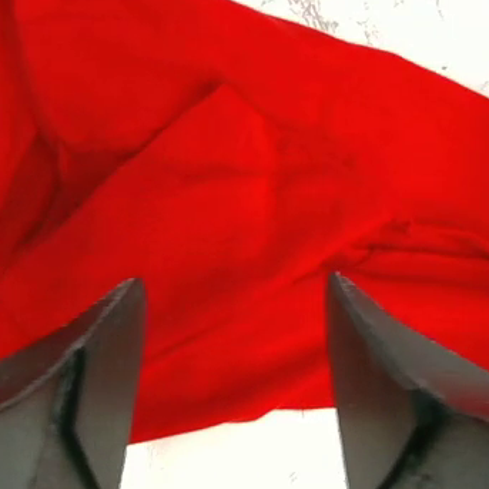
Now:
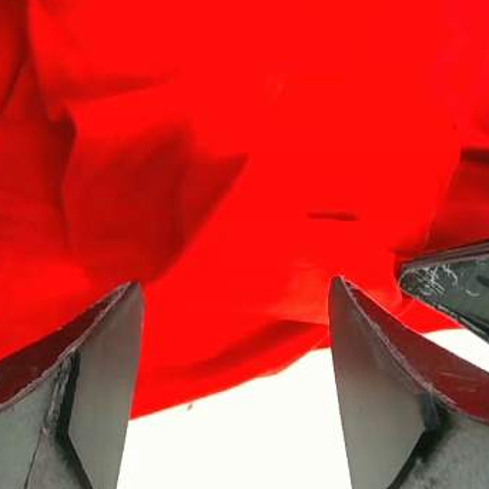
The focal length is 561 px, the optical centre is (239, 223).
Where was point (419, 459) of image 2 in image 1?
on the gripper
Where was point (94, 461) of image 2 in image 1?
on the gripper
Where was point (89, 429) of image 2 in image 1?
on the gripper
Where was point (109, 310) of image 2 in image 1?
on the gripper
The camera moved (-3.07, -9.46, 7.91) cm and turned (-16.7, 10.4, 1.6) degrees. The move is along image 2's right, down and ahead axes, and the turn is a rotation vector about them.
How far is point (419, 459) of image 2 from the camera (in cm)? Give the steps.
In image 1: it moves with the camera, so can't triangulate
Estimated depth: about 7.4 cm
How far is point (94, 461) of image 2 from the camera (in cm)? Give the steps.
In image 1: it moves with the camera, so can't triangulate
Estimated depth: about 10.0 cm
